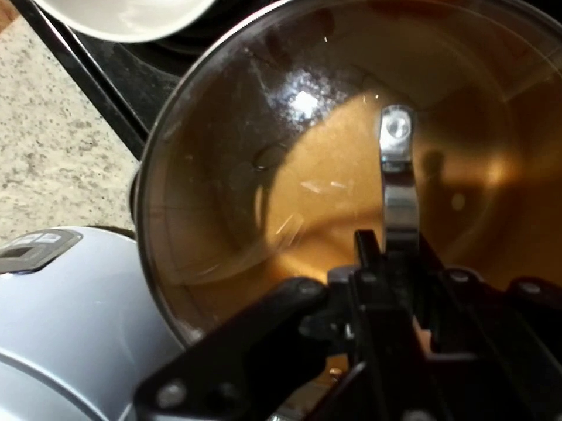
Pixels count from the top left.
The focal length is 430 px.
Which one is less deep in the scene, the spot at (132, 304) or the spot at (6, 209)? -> The spot at (132, 304).
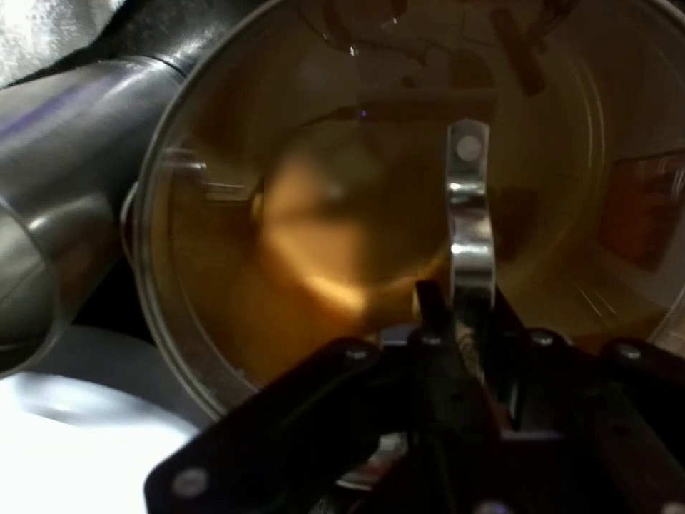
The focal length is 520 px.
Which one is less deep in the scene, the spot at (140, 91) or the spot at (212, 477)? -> The spot at (212, 477).
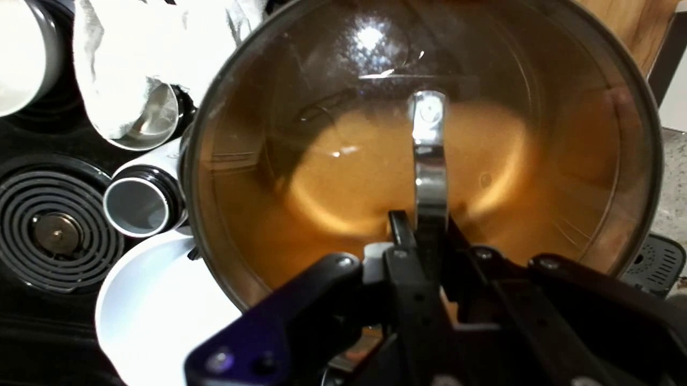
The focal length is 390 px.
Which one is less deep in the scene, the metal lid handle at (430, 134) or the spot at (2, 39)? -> The metal lid handle at (430, 134).
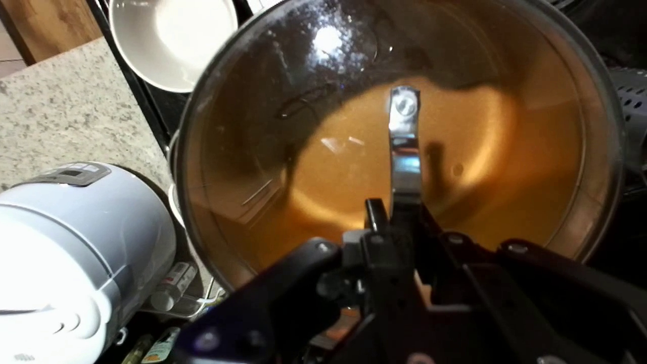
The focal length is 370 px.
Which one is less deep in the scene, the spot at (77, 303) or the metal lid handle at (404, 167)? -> The metal lid handle at (404, 167).
